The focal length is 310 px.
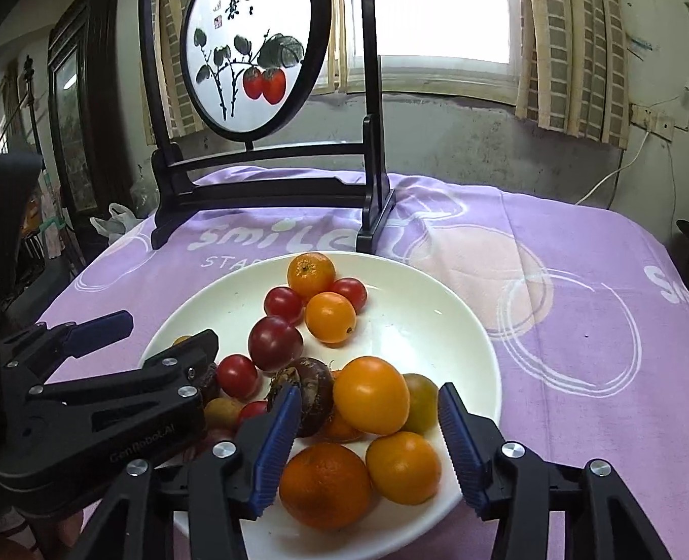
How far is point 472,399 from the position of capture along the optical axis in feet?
0.551

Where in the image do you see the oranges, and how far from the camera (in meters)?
(326, 485), 0.117 meters

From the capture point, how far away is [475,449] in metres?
0.073

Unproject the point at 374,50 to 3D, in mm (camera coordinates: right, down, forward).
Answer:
(25, -242, 263)

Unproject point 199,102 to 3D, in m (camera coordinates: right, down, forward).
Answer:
(-0.229, -0.279, 0.392)

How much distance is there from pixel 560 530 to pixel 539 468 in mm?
126

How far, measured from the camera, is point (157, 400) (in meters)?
0.087

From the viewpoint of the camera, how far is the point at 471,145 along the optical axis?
0.841 metres

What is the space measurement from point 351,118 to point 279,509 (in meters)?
1.006

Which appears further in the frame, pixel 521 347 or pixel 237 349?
pixel 237 349

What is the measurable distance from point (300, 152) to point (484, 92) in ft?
2.293

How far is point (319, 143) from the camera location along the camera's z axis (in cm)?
35.6

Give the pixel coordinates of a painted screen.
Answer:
(252, 51)

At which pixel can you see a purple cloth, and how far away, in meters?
(597, 320), 0.214 meters

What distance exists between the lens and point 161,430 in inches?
3.40

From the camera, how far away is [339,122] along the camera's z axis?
0.927 metres

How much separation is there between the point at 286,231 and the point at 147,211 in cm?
124.9

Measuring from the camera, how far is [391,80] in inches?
32.02

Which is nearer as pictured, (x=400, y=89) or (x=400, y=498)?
(x=400, y=498)

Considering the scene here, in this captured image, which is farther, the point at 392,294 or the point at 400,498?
the point at 392,294
